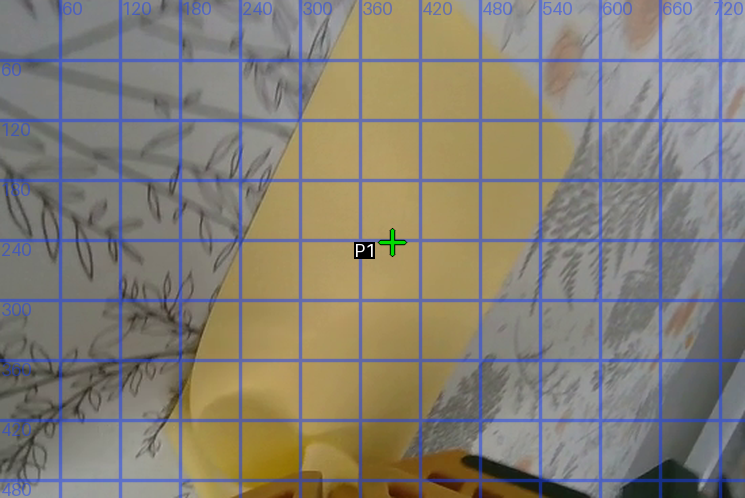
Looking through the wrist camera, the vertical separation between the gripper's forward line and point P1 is 1.1 inches up.
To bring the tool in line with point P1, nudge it right.
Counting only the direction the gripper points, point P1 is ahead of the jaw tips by 2.2 inches.
